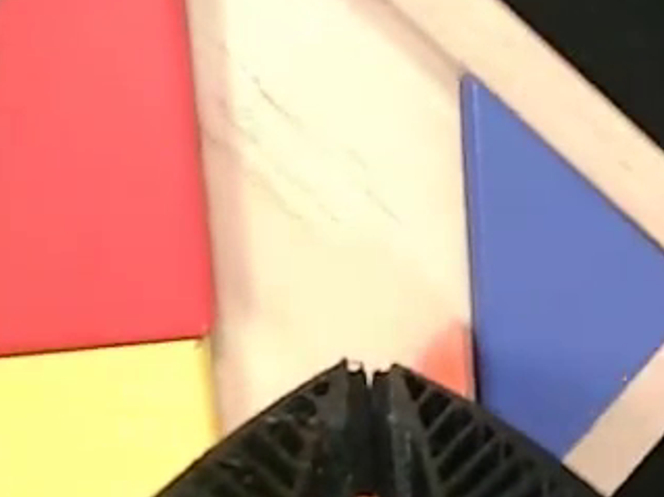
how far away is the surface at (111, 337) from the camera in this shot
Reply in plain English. The z-distance from the camera to the surface at (111, 337) is 137mm.
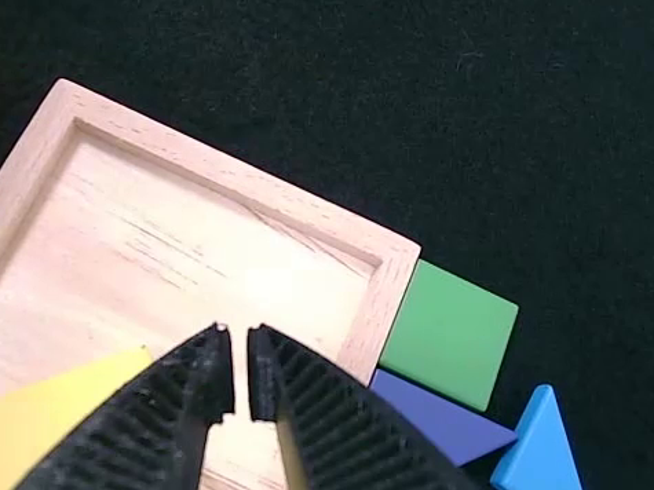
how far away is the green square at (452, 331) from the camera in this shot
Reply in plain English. The z-distance from the camera to the green square at (452, 331) is 189mm.
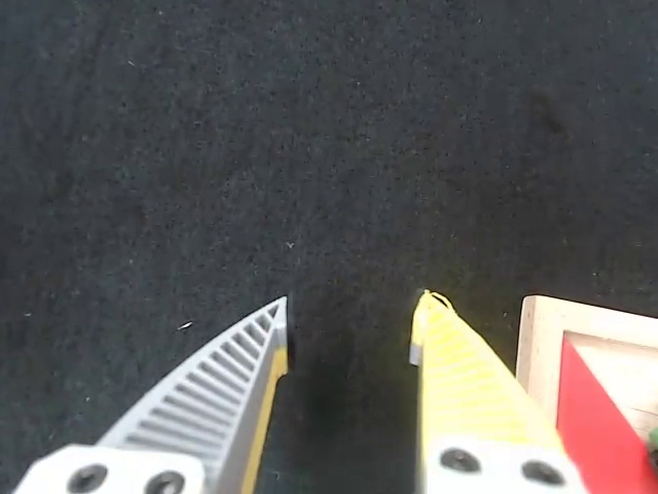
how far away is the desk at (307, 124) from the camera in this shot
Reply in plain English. The z-distance from the camera to the desk at (307, 124) is 167mm.
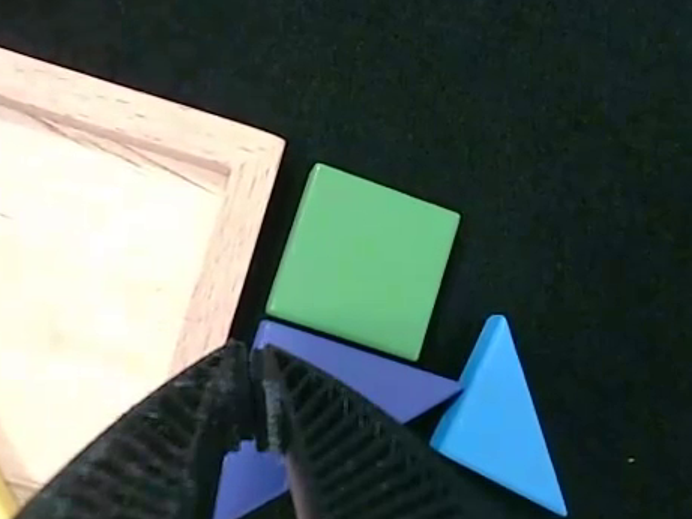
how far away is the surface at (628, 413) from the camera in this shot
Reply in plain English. The z-distance from the camera to the surface at (628, 413) is 170mm.
